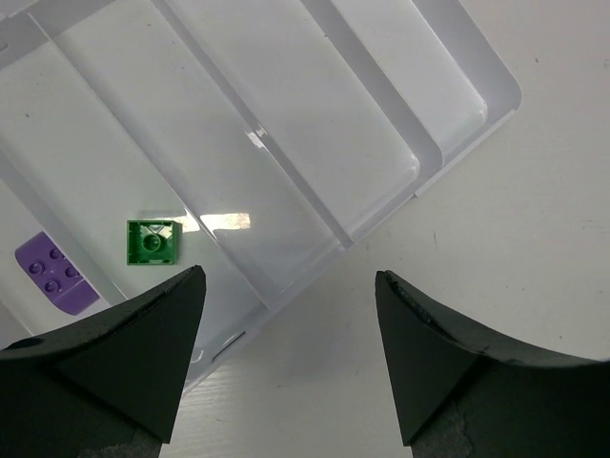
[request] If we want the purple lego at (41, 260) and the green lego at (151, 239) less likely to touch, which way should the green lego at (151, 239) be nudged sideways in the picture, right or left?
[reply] right
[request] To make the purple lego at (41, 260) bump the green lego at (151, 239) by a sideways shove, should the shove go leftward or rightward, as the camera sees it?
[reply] rightward
